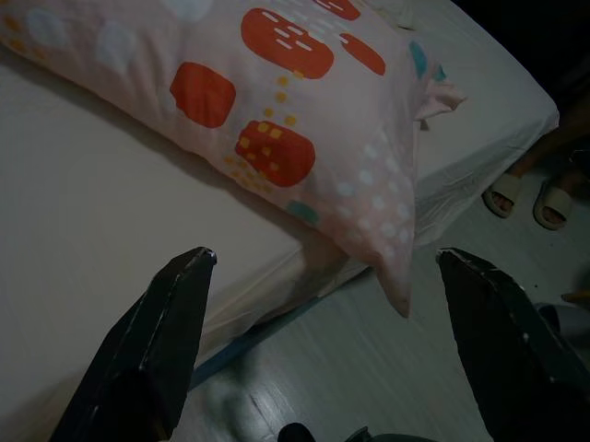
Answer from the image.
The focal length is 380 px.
Along the viewing direction, how far away is the point at (499,307)?
A: 15.5 centimeters
B: 8.1 centimeters
B

Tell me: the point at (135,15) or the point at (295,219), which is nearer the camera?
A: the point at (295,219)
B: the point at (135,15)
B

So how far away from us is the point at (183,203) in this picture?
A: 282.7 centimeters
B: 147.4 centimeters
C: 76.8 centimeters
D: 40.0 centimeters
D

What depth does the camera see the point at (533,327) at?
A: 7.5 centimeters
B: 3.4 centimeters
C: 16.2 centimeters
A

Has the point at (353,94) got more than 50 centimeters of space between it and the camera?
A: No
B: Yes
A

How far back from the lens is the point at (47,82)?
A: 19.2 centimeters
B: 42.2 centimeters
B

Quick check: how far is the point at (533,327) from the point at (47,82)?
A: 24.3 centimeters
B: 108.2 centimeters
C: 228.1 centimeters
D: 51.3 centimeters
D

